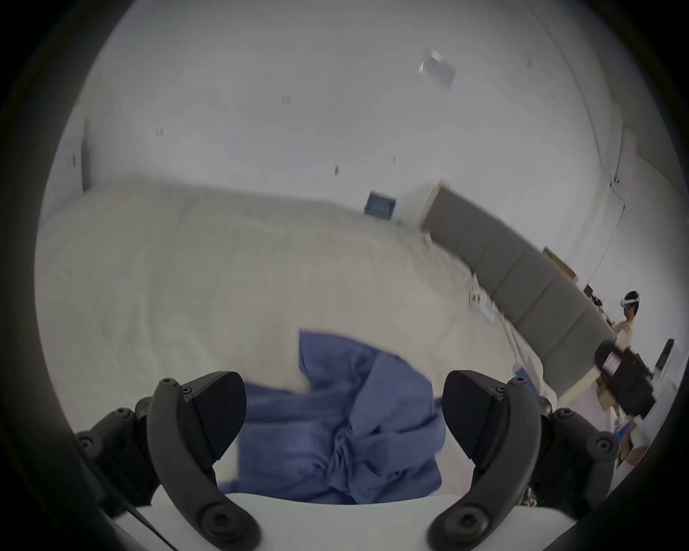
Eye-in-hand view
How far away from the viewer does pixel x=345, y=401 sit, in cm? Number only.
27.0

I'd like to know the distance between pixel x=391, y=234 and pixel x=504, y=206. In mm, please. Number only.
1285

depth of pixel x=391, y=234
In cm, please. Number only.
90.5

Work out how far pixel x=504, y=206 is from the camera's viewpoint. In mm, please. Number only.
1321

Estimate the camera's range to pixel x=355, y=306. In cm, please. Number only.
45.9

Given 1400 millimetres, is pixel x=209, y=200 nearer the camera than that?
yes

